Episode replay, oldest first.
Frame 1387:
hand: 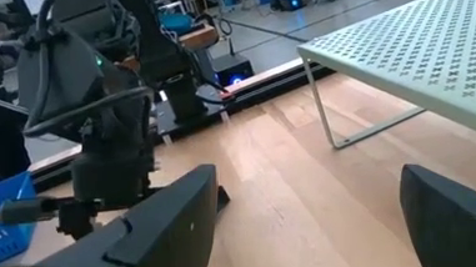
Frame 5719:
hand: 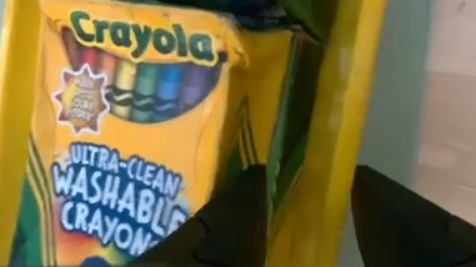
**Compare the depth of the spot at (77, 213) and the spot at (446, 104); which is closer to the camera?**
the spot at (77, 213)

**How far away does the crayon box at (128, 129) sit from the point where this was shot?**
11.8cm

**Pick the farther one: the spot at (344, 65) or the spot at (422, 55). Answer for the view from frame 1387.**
the spot at (344, 65)

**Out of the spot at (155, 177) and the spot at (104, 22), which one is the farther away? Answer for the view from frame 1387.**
the spot at (155, 177)

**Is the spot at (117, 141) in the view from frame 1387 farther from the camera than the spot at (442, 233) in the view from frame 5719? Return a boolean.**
true

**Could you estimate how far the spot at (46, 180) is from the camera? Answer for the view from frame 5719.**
13.3cm

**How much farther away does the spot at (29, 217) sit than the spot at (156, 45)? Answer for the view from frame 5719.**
2.5cm

